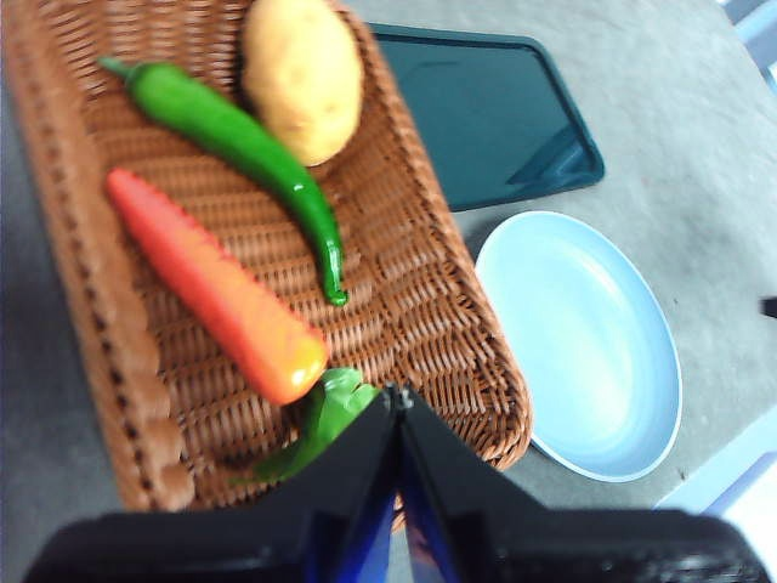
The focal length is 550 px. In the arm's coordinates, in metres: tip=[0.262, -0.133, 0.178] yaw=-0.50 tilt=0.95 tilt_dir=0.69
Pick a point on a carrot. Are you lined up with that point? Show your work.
Carrot: pixel (205, 286)
Going straight down, the gripper lands at: (243, 493)
Gap right in the image ≈ -0.037 m
Gap up in the image ≈ 0.084 m
Image right, in the arm's axes = (cos(yaw), sin(yaw)) = (cos(-0.50), sin(-0.50)) = (0.878, -0.479)
Image up, in the arm's axes = (-sin(yaw), cos(yaw)) = (0.479, 0.878)
Move = gap right · image right + gap up · image up = -0.037 · (0.878, -0.479) + 0.084 · (0.479, 0.878) = (0.008, 0.091) m
Target = tip + move = (0.262, -0.133) + (0.008, 0.091) = (0.270, -0.042) m
Distance to move = √(0.008² + 0.091²) = 0.091 m
Lined up (within 0.02 m)? 0.091 ≥ 0.02, so no
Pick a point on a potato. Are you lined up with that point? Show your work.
Potato: pixel (304, 73)
Going straight down, the gripper lands at: (243, 493)
Gap right in the image ≈ -0.011 m, ignoring height (the point only appears right of the landing spot because of the viewpoint)
Gap up in the image ≈ 0.200 m
Image right, in the arm's axes = (cos(yaw), sin(yaw)) = (cos(-0.50), sin(-0.50)) = (0.878, -0.479)
Image up, in the arm's axes = (-sin(yaw), cos(yaw)) = (0.479, 0.878)
Move = gap right · image right + gap up · image up = -0.011 · (0.878, -0.479) + 0.200 · (0.479, 0.878) = (0.086, 0.181) m
Target = tip + move = (0.262, -0.133) + (0.086, 0.181) = (0.348, 0.048) m
Distance to move = √(0.086² + 0.181²) = 0.200 m
Lined up (within 0.02 m)? 0.200 ≥ 0.02, so no
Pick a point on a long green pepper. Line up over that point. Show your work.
Long green pepper: pixel (248, 146)
Going straight down, the gripper lands at: (243, 493)
Gap right in the image ≈ -0.029 m
Gap up in the image ≈ 0.168 m
Image right, in the arm's axes = (cos(yaw), sin(yaw)) = (cos(-0.50), sin(-0.50)) = (0.878, -0.479)
Image up, in the arm's axes = (-sin(yaw), cos(yaw)) = (0.479, 0.878)
Move = gap right · image right + gap up · image up = -0.029 · (0.878, -0.479) + 0.168 · (0.479, 0.878) = (0.055, 0.161) m
Target = tip + move = (0.262, -0.133) + (0.055, 0.161) = (0.317, 0.028) m
Distance to move = √(0.055² + 0.161²) = 0.170 m
Lined up before moving (within 0.02 m)? 0.170 ≥ 0.02, so no
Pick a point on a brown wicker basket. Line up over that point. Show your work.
Brown wicker basket: pixel (85, 278)
Going straight down, the gripper lands at: (243, 493)
Gap right in the image ≈ -0.081 m
Gap up in the image ≈ 0.065 m
Image right, in the arm's axes = (cos(yaw), sin(yaw)) = (cos(-0.50), sin(-0.50)) = (0.878, -0.479)
Image up, in the arm's axes = (-sin(yaw), cos(yaw)) = (0.479, 0.878)
Move = gap right · image right + gap up · image up = -0.081 · (0.878, -0.479) + 0.065 · (0.479, 0.878) = (-0.040, 0.096) m
Target = tip + move = (0.262, -0.133) + (-0.040, 0.096) = (0.222, -0.037) m
Distance to move = √((-0.040)² + 0.096²) = 0.104 m
Lined up before moving (within 0.02 m)? 0.104 ≥ 0.02, so no
